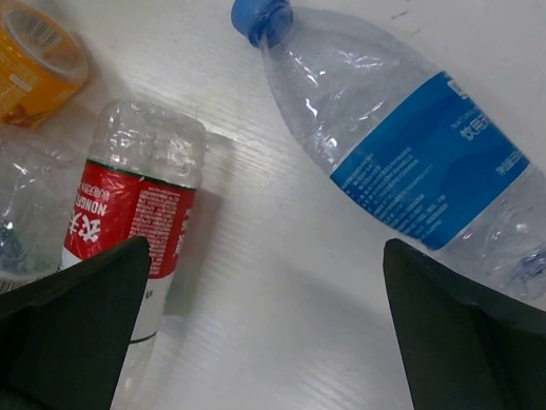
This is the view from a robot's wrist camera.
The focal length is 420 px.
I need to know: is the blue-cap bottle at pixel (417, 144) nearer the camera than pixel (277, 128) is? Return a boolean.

True

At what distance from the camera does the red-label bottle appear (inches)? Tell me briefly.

I'd say 8.4 inches.

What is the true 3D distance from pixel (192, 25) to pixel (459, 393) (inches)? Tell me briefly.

Looks like 10.2 inches.

